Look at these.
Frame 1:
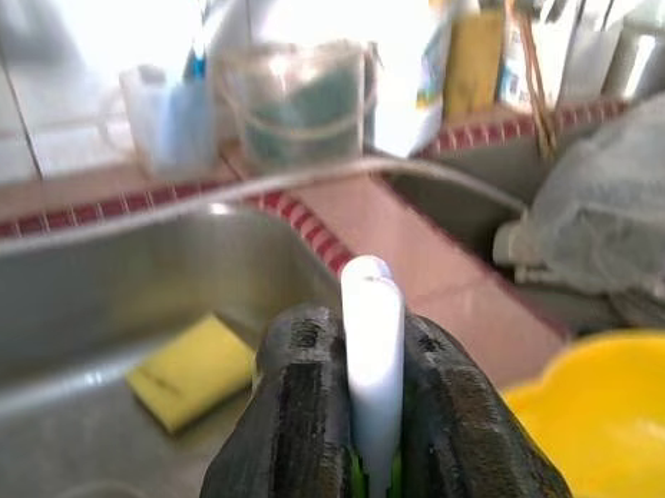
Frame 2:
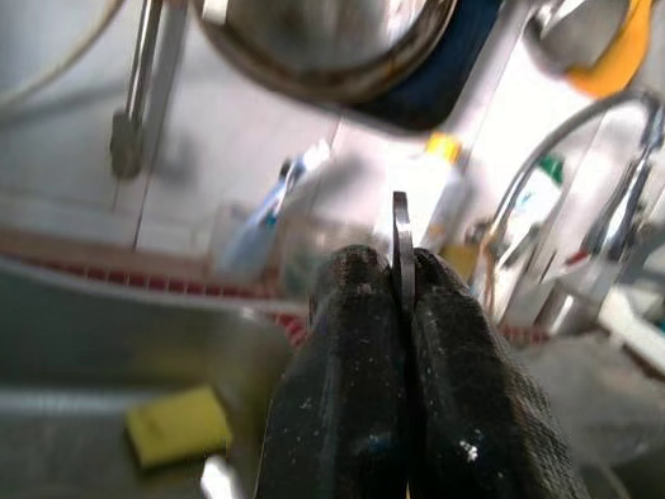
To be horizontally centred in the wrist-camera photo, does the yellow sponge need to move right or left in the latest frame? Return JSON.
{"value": "right"}

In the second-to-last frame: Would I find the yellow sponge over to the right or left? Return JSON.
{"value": "left"}

